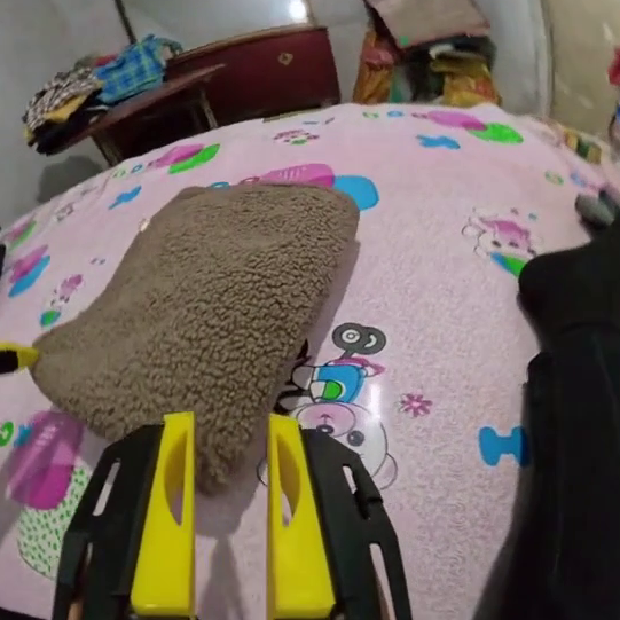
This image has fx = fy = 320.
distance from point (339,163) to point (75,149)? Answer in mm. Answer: The 3D distance between point (339,163) and point (75,149) comes to 3113 millimetres.
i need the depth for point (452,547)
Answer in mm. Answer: Point (452,547) lies at roughly 179 millimetres from the camera.
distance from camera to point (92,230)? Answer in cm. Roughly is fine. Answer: The range from the camera to point (92,230) is 62 centimetres.
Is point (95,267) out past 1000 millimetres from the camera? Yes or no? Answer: No
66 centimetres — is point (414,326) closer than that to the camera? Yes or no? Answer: Yes
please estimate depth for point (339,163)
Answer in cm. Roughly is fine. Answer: Relative to the camera, point (339,163) sits at a depth of 58 centimetres.
